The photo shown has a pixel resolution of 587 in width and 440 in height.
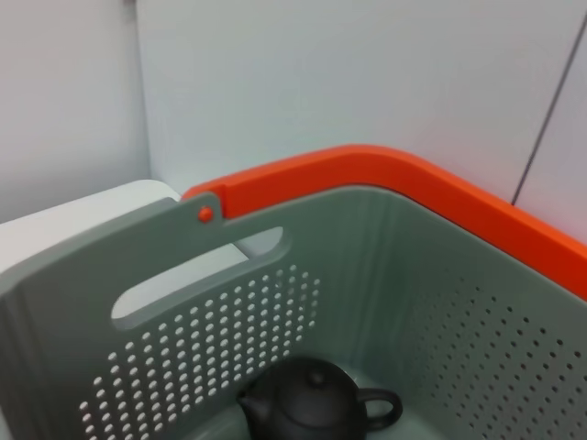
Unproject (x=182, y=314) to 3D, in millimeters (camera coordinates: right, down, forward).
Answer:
(-66, 52, 313)

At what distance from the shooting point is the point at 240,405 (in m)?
0.36

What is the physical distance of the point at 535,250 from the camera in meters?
0.29

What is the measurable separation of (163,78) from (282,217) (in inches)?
11.33

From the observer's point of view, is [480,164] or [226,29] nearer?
[480,164]

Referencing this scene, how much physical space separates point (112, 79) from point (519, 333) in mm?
450

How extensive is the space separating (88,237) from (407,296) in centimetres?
20.6

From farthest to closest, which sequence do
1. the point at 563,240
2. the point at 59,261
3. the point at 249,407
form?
1. the point at 249,407
2. the point at 563,240
3. the point at 59,261

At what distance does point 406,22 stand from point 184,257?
0.598 feet

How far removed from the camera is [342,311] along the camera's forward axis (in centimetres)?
39.8

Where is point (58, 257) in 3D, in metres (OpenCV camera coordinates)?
(-0.102, 0.015, 0.236)

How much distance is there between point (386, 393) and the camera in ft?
1.24

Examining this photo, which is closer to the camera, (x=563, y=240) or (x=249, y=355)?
(x=563, y=240)

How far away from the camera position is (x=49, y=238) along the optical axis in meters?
0.53

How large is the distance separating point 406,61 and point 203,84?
0.751 ft

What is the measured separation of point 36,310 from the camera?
23.6 cm

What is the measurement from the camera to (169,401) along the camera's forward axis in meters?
0.34

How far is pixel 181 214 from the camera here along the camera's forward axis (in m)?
0.28

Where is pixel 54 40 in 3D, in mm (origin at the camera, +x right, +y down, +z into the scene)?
(-225, -166, 515)

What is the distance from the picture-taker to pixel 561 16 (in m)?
0.26

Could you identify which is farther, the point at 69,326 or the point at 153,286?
the point at 153,286

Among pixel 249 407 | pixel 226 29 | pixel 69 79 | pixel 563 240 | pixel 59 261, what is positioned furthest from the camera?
pixel 69 79

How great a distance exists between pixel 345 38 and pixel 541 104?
0.14 m
